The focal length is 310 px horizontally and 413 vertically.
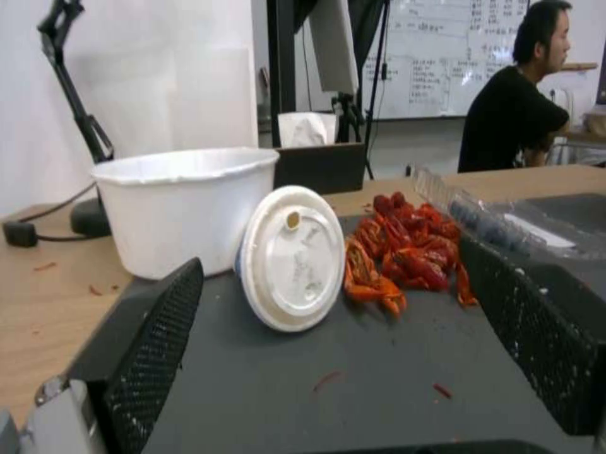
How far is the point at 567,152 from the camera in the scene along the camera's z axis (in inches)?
59.43

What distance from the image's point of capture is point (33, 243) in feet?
1.500

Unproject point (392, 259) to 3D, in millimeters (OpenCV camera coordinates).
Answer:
(94, 23, 320)

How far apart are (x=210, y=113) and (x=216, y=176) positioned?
1.259ft

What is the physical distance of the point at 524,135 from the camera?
5.196ft

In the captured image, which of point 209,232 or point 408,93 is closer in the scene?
point 209,232

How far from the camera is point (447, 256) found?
1.050 feet

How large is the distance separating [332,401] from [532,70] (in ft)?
6.439

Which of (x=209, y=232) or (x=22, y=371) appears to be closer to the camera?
(x=22, y=371)

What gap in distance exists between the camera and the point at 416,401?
0.635 ft

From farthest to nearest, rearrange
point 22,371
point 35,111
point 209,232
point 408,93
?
point 408,93
point 35,111
point 209,232
point 22,371

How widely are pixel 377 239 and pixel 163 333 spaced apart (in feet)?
1.062

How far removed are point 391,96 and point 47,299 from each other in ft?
8.367

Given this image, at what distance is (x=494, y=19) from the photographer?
2.490 m

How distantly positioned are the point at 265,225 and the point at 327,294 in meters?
0.067

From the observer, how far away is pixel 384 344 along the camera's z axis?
0.241m

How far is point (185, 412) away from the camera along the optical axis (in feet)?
0.637

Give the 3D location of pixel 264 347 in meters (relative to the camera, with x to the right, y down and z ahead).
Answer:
(-0.030, 0.070, 0.244)

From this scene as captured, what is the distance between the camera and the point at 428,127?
281.7cm

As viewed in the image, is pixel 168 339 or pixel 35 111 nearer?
pixel 168 339

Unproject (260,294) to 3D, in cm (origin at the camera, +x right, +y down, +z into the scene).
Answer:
(-3.1, 3.6, 23.3)

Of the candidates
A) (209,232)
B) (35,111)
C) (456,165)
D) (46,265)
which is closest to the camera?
(209,232)

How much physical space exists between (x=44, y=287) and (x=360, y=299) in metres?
0.355
